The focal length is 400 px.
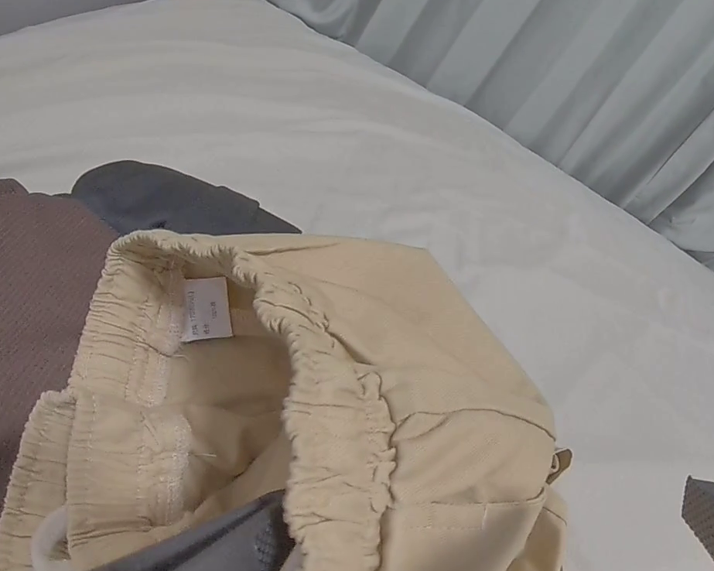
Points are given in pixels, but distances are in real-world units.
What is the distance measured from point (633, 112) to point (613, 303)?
794 millimetres

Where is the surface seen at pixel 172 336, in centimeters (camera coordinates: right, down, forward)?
(-8.5, 2.2, 18.3)

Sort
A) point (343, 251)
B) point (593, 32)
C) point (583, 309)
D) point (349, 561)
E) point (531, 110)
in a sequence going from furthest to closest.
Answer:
point (531, 110)
point (593, 32)
point (583, 309)
point (343, 251)
point (349, 561)

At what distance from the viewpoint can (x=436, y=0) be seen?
2.871 ft

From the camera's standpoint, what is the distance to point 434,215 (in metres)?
0.472

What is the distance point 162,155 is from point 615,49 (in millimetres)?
1090

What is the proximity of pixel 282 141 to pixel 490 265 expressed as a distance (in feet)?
0.904

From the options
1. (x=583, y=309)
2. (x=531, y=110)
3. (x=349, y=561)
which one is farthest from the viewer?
(x=531, y=110)

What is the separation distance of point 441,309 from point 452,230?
28.1cm

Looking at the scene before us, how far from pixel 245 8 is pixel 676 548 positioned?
3.651ft

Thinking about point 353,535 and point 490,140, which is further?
point 490,140

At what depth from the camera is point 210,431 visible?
16.2 cm

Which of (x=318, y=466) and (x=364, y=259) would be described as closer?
(x=318, y=466)

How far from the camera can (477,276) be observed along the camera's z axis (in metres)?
0.415

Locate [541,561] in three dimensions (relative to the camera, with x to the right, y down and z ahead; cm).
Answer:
(7.7, 13.0, 14.8)

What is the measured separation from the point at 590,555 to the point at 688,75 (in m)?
1.252

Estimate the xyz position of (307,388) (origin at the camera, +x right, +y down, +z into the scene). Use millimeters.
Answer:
(-12, 24, 98)

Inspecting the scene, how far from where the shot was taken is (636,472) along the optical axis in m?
0.281

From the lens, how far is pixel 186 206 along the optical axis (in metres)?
0.250

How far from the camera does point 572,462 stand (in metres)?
0.273

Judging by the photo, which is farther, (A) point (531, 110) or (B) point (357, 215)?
(A) point (531, 110)

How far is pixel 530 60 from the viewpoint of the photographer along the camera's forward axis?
0.907 metres

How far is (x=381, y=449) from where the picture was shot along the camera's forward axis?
98 mm
